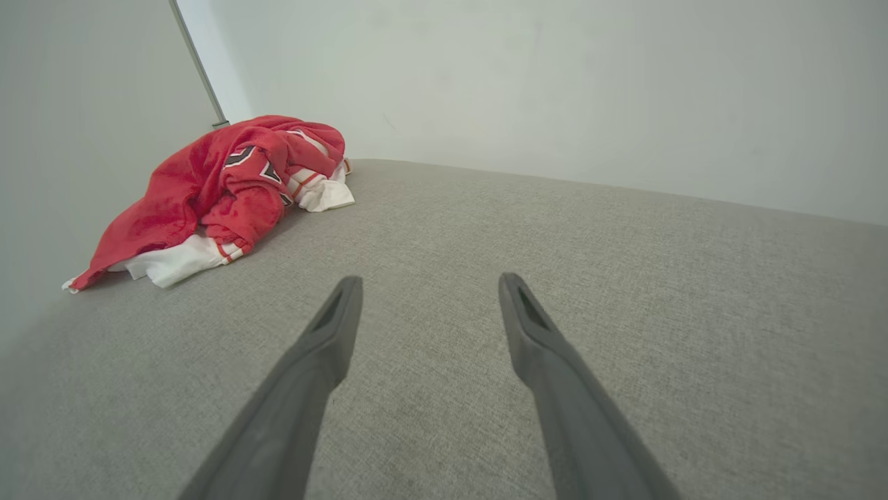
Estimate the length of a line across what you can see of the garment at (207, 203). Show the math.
Physical size ≈ 28.1 cm
Edges: (91, 259), (343, 138)
Size in the image = √((343 - 91)² + (259 - 138)²) = 280 px
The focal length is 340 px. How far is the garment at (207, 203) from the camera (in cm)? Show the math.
Distance from the camera = focal length × physical size / size in the image = 340 × 28.1 / 280 = 34.1 cm
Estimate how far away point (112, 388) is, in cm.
20.8
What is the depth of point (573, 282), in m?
0.200
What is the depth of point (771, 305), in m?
0.167
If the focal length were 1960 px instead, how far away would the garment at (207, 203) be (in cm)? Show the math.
Distance from the camera = focal length × physical size / size in the image = 1960 × 28.1 / 280 = 196.7 cm
